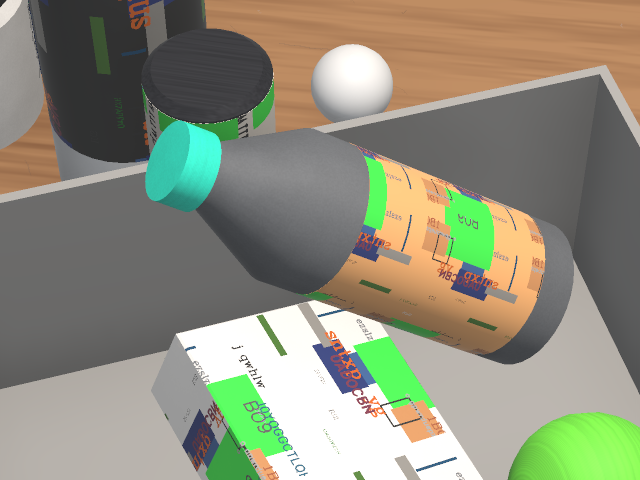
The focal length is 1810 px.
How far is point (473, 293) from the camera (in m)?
0.678
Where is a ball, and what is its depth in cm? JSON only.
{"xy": [351, 83], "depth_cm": 85.8}
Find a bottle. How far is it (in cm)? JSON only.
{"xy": [372, 236], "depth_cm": 65.1}
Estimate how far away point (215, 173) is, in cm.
63.4
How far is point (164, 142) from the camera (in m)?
0.647
